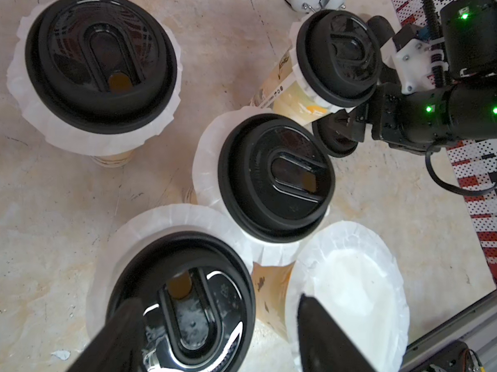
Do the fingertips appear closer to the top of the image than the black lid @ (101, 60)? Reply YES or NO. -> NO
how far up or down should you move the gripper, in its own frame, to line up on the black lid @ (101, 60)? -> 0.061 metres up
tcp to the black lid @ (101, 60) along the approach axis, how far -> 0.109 metres
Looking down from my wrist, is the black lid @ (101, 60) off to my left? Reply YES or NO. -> YES
